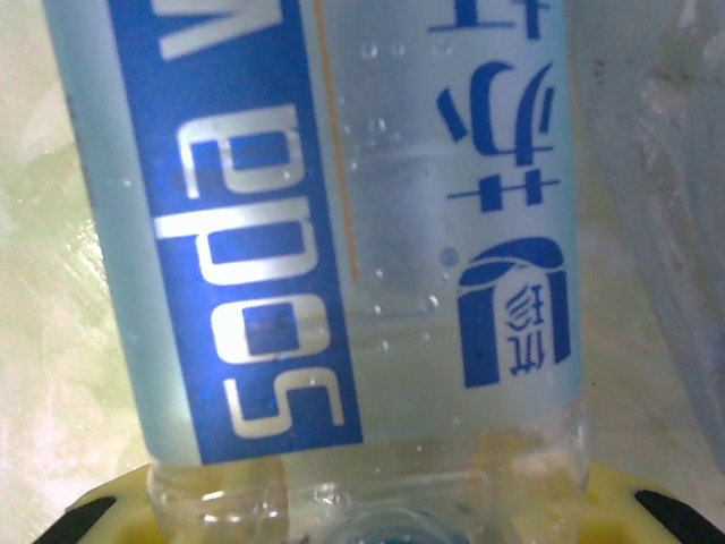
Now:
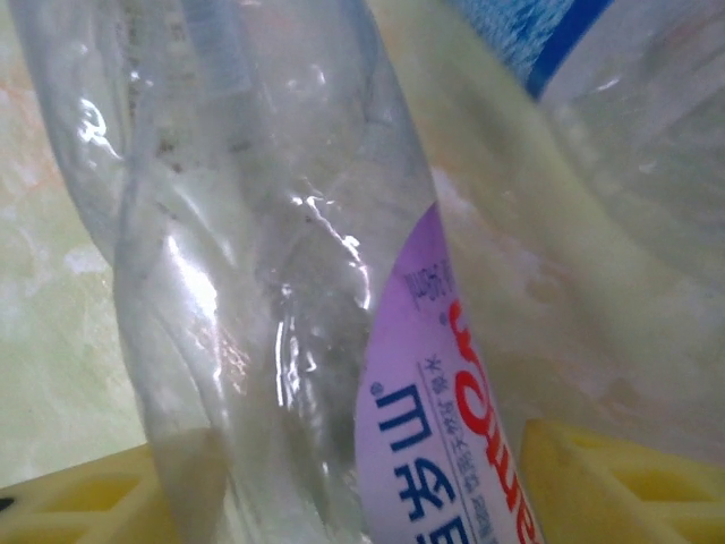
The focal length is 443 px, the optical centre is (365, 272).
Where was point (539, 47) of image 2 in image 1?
out of view
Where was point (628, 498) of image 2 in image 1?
on the gripper
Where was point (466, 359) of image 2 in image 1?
moved
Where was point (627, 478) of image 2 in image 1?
on the gripper
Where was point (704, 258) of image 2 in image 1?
out of view
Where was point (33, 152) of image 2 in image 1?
out of view
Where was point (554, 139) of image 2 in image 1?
out of view
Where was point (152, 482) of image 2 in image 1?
on the gripper
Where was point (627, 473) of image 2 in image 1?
on the gripper
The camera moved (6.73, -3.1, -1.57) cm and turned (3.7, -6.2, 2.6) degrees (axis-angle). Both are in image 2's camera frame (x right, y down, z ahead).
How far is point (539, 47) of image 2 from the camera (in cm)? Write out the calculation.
Match in image 1: out of view, so can't triangulate
Depth ≈ 9.5 cm
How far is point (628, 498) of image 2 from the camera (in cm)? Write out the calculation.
Match in image 1: it moves with the camera, so can't triangulate
Depth ≈ 6.0 cm
